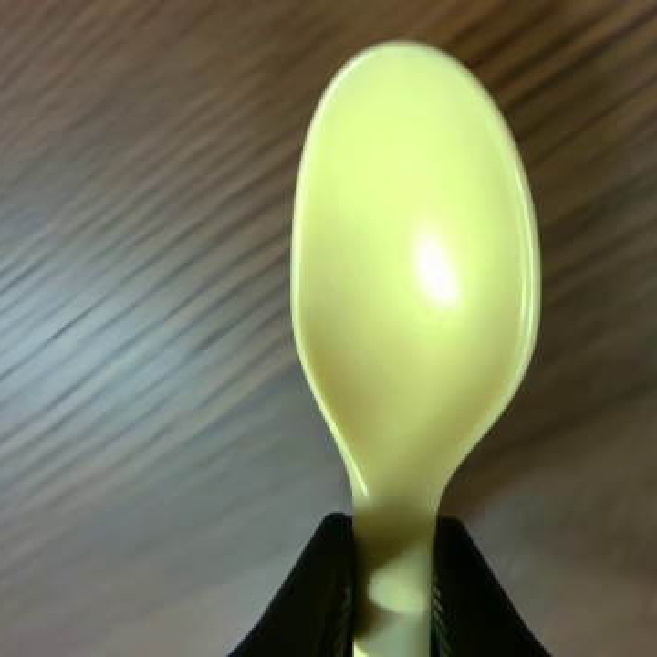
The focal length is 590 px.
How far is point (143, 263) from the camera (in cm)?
9.7
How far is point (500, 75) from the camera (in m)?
0.081
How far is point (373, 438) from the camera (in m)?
0.088
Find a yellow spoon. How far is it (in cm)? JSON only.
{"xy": [417, 252], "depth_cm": 8.2}
